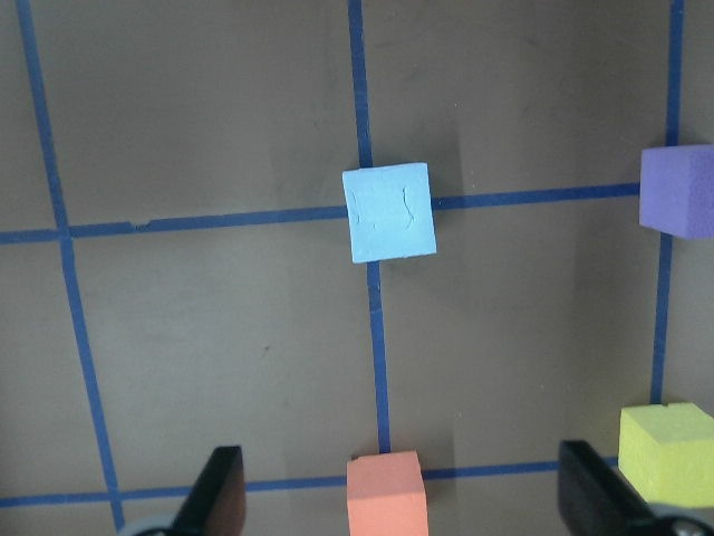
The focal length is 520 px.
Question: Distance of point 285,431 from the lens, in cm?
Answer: 42.1 centimeters

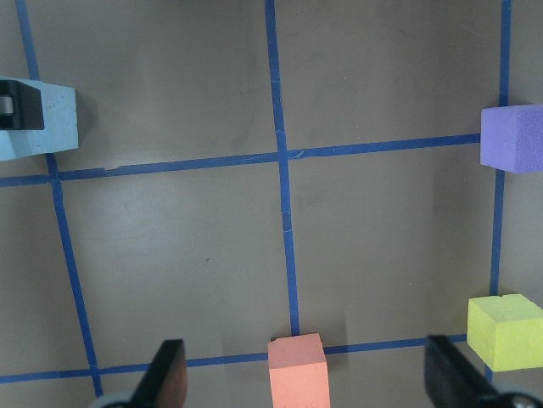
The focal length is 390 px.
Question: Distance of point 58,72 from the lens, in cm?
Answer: 39.4 centimeters

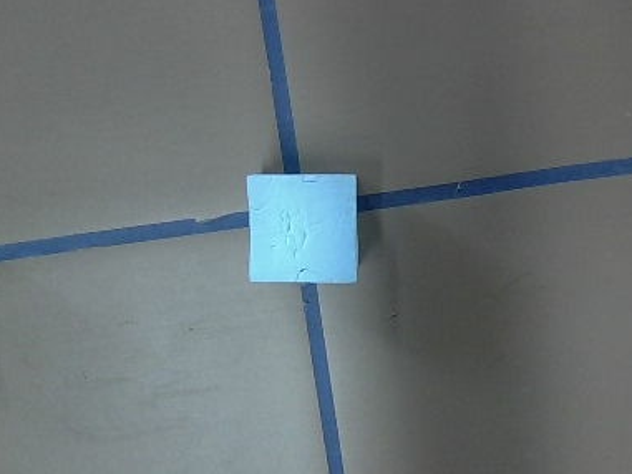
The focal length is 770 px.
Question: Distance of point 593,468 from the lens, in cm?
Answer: 48.5 centimeters

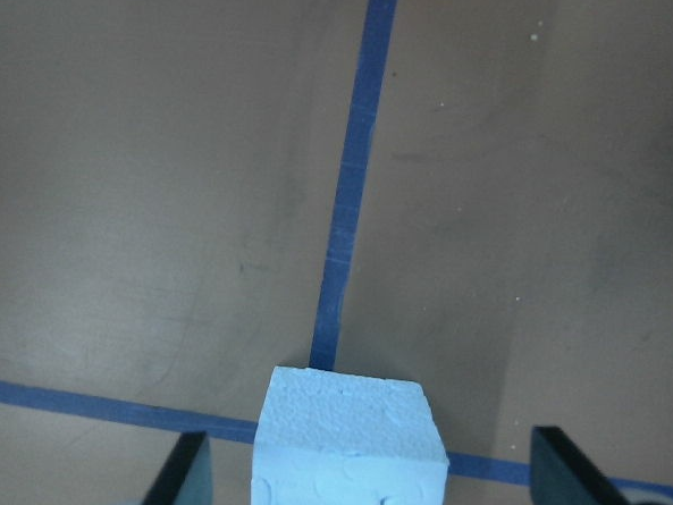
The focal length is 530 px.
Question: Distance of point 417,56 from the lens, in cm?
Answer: 18.8 centimeters

